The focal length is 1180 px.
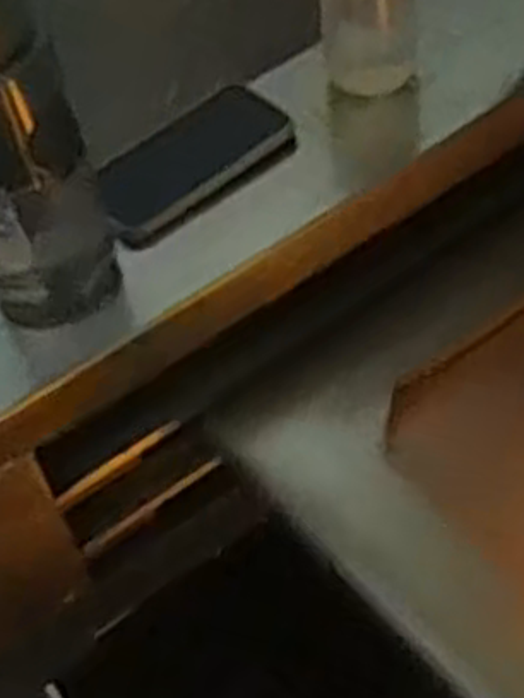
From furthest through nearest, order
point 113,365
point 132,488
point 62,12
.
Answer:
point 62,12 > point 132,488 > point 113,365

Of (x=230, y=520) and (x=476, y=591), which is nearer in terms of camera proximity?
(x=476, y=591)

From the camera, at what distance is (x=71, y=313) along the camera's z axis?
0.844 m

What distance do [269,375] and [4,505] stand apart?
10.14 inches

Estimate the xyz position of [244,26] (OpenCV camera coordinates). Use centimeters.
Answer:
(-1.8, -33.9, 131.7)

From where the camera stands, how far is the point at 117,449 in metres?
0.896

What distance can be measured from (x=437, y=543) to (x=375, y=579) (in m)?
0.072

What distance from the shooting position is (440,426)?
0.925 meters

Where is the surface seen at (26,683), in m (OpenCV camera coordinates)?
(-0.193, 0.273, 0.944)

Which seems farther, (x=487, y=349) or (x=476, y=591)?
(x=487, y=349)

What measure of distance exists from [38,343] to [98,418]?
6.9 centimetres

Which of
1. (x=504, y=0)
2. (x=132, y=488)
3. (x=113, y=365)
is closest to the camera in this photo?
(x=113, y=365)

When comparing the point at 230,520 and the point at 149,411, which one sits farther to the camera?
the point at 230,520

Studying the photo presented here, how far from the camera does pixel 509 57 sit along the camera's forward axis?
1.132m

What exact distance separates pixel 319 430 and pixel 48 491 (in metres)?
0.203

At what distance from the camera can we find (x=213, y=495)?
990mm

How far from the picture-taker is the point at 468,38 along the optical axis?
1.108 meters

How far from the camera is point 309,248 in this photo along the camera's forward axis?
90.9 centimetres

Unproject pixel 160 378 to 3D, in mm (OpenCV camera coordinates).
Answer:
(-75, 23, 883)

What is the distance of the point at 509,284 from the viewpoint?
42.71 inches

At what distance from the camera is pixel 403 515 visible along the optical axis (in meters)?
0.854

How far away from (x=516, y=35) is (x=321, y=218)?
34.8 centimetres

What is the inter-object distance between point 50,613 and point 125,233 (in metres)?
0.310
